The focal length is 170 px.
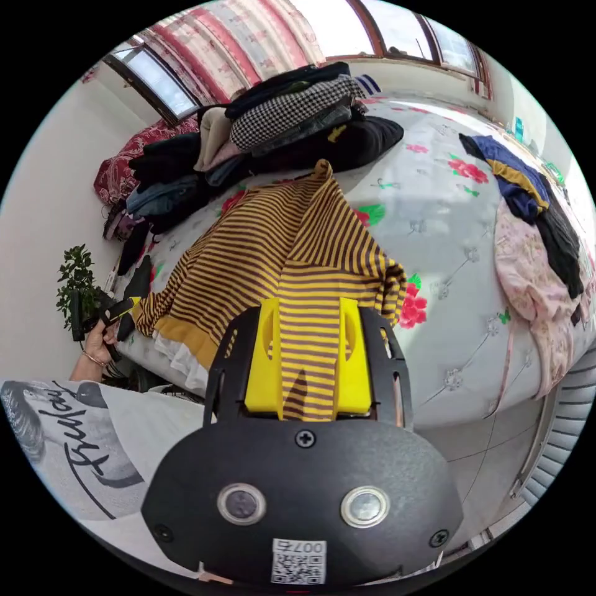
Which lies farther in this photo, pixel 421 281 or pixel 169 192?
pixel 169 192

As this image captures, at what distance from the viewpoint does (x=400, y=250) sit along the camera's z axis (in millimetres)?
284

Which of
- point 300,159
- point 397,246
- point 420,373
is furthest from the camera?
point 300,159

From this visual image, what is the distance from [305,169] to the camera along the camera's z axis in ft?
1.546

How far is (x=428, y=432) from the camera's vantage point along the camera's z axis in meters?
0.177

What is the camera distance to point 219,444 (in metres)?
0.041

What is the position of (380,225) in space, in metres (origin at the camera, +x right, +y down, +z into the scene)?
(0.170, -0.161, 0.316)

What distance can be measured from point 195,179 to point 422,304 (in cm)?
89.6

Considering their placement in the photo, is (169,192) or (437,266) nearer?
(437,266)

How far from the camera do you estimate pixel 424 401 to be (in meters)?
0.192

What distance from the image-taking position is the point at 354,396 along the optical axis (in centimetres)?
6.0

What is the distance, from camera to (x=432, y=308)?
232 mm

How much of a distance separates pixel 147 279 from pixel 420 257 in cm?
92.3

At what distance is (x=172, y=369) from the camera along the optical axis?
1.187ft

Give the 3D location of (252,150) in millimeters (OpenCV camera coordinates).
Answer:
(-148, -493, 418)

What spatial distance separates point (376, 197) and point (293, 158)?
0.961 feet

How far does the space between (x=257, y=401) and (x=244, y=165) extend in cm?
73.1
